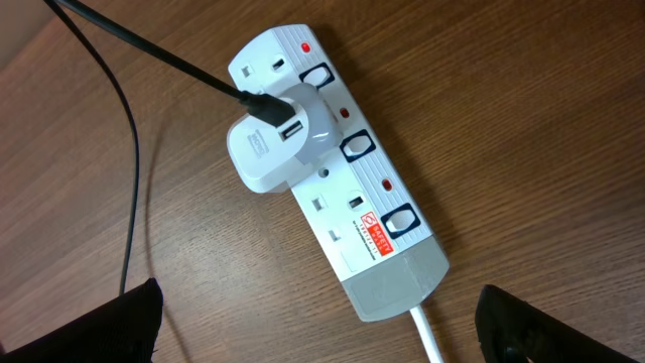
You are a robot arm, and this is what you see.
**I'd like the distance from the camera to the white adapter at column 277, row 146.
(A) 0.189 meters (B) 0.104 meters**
A

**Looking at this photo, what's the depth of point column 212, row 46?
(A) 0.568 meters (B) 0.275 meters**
B

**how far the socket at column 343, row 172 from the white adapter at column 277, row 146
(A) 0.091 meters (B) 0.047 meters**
B

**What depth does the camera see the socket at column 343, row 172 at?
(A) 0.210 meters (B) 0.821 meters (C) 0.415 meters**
A

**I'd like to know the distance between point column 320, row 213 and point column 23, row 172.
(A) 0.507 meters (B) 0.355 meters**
B

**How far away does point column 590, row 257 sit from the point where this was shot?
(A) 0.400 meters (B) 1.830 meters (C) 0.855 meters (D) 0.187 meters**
D

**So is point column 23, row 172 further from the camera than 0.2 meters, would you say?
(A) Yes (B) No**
A

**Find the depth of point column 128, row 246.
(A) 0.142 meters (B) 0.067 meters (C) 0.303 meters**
C

